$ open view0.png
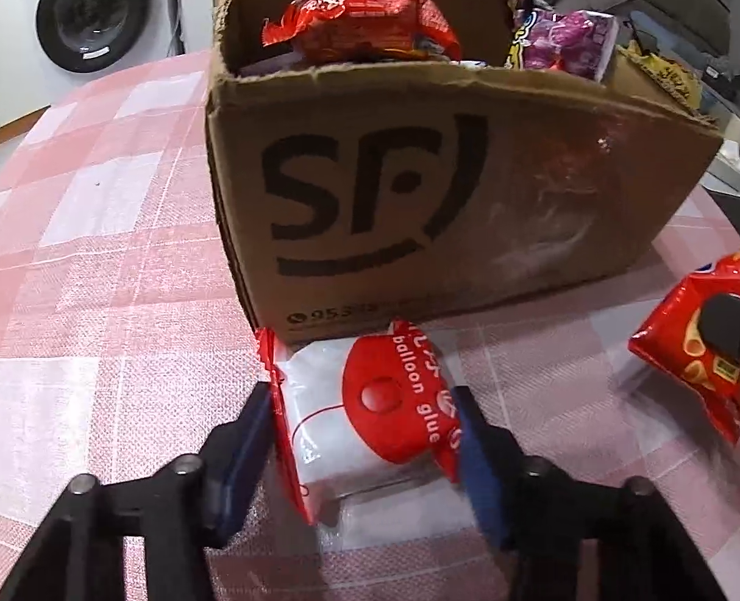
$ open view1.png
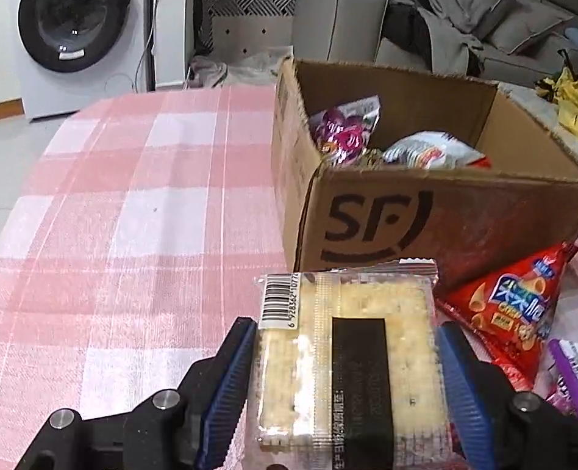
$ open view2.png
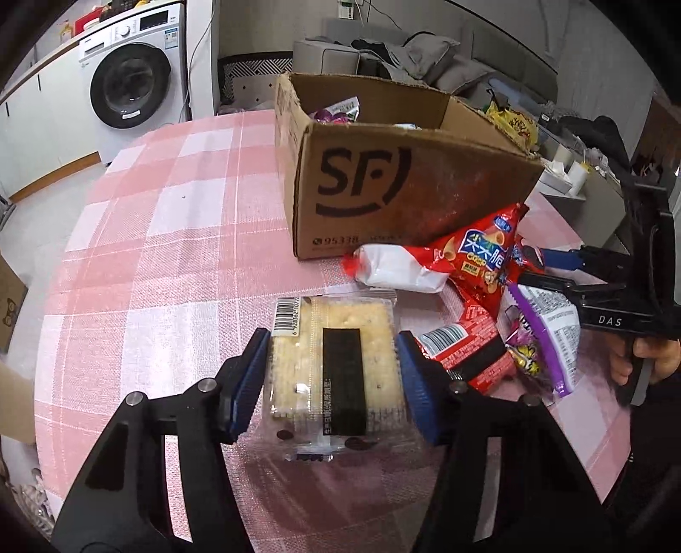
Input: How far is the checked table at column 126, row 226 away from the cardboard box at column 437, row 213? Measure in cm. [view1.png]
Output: 27.1 cm
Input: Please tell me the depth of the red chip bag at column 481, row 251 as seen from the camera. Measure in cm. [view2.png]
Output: 16.7 cm
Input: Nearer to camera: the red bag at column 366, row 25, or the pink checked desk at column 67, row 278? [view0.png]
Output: the red bag
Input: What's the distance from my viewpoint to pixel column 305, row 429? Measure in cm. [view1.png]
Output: 9.4 cm
